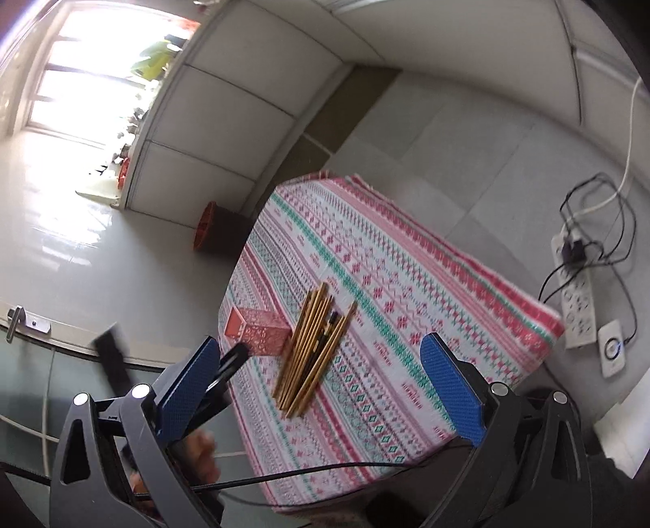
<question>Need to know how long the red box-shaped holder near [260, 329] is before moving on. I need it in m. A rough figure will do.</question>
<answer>0.13m.</answer>
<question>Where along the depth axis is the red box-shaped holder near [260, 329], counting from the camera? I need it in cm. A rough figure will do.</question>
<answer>About 43cm.</answer>
